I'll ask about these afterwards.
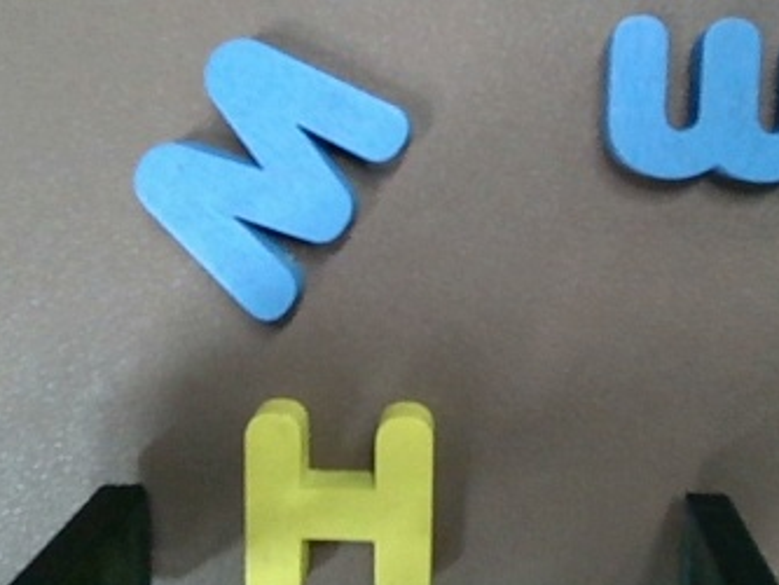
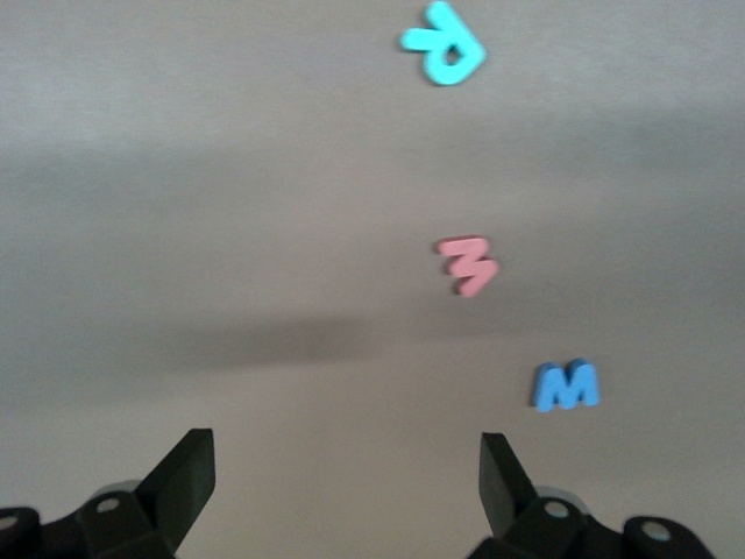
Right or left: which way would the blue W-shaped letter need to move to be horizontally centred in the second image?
left
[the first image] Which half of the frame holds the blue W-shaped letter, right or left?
left
